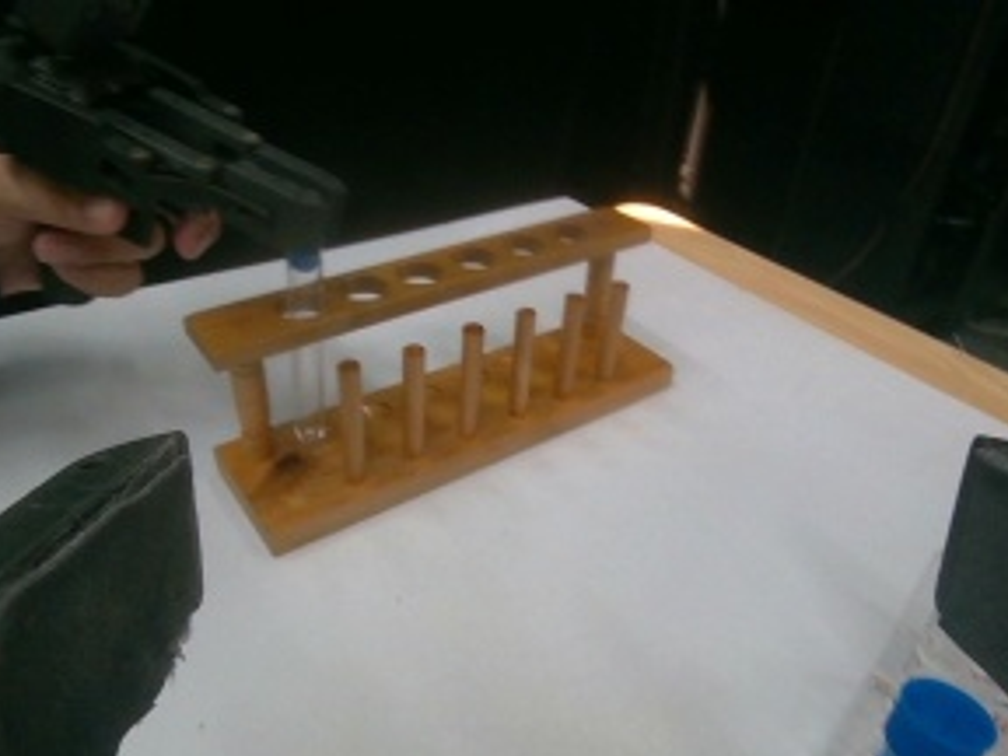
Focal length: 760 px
Q: To get the blue cap at 939,726 over to the wooden tube rack at 467,411, would it have to go right or left in the image?
A: Left
Q: From the camera's point of view, does the wooden tube rack at 467,411 need to move closer or farther to get to the blue cap at 939,726?
A: Closer
Q: Determine whether the wooden tube rack at 467,411 is down or up from the blue cap at 939,726 in the image.
A: Up
Q: In the robot's view, is the wooden tube rack at 467,411 wider than 0.3m? Answer yes or no.
A: No
